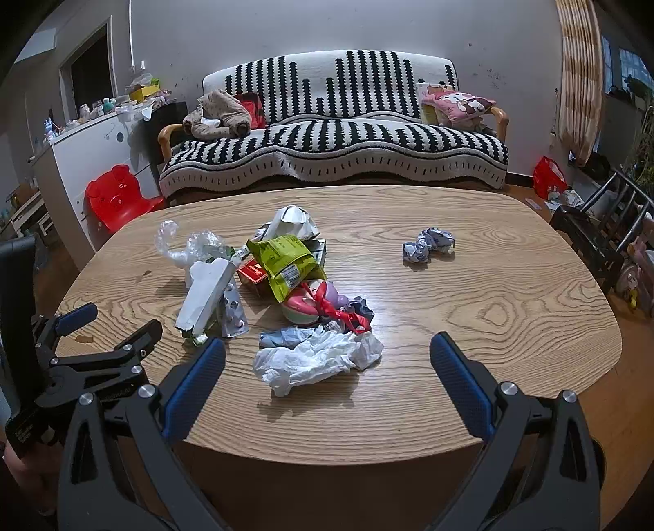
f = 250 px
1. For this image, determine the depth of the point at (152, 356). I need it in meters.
Around 0.26m.
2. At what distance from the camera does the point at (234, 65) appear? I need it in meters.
Around 1.18m.
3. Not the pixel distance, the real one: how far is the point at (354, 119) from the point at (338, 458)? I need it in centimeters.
Around 138cm.
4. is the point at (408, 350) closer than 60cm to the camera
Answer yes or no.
Yes.
